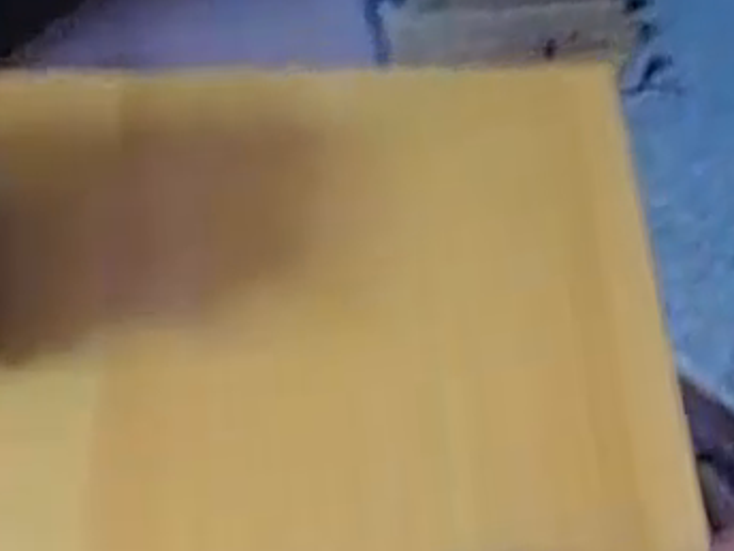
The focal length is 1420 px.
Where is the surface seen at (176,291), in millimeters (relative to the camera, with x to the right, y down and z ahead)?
(-60, 5, 445)

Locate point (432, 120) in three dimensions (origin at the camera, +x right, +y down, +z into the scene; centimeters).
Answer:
(2.2, -5.2, 48.2)

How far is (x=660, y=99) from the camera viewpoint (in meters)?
1.094

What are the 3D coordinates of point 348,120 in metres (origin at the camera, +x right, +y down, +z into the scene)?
(-0.006, -0.052, 0.480)

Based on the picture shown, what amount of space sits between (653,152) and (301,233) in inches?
26.77

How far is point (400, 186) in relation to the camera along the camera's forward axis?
47.2 centimetres

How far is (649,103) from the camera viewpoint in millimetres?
1093

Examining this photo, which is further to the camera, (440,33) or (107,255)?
(440,33)

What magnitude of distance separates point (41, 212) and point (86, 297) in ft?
0.103

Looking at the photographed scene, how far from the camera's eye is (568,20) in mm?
1111

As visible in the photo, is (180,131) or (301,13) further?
(301,13)

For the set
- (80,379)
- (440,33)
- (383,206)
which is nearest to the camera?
(80,379)

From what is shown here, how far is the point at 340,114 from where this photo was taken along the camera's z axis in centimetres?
48.1

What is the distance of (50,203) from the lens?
1.454ft

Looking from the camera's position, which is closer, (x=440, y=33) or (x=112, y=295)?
(x=112, y=295)

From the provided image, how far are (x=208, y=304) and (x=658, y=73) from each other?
72.2 cm

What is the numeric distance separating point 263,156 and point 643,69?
0.675m

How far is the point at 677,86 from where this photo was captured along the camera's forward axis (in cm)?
109.4

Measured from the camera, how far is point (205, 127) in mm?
477

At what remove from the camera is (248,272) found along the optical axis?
453 mm

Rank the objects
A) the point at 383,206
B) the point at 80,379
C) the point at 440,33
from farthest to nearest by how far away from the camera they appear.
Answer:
the point at 440,33, the point at 383,206, the point at 80,379

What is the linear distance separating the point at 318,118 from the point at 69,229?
94 millimetres

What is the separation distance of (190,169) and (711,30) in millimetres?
719
